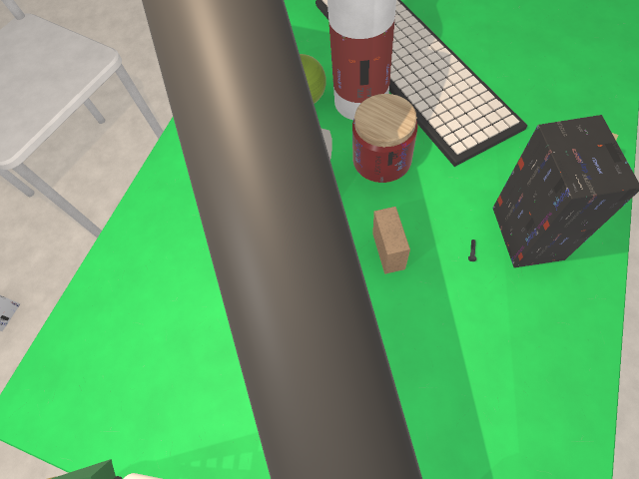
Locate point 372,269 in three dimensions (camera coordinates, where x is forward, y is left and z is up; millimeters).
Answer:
(586, -72, -41)

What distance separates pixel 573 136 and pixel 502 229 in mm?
170

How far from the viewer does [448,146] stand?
64.7cm

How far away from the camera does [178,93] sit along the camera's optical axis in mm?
233

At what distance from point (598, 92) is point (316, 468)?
0.732m

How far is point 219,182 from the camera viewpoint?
222 millimetres

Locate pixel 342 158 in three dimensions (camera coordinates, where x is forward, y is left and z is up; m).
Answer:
(0.670, -0.036, 0.125)

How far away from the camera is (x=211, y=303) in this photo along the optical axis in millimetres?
584

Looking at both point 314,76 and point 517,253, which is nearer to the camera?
point 517,253

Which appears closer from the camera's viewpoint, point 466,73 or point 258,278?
point 258,278

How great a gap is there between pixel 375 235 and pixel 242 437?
0.979 ft

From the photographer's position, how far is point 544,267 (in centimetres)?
56.8

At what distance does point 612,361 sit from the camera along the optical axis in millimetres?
512

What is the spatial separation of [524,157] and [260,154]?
385mm

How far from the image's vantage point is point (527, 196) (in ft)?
1.647

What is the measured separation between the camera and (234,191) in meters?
0.219

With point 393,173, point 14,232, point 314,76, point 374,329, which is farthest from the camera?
point 14,232
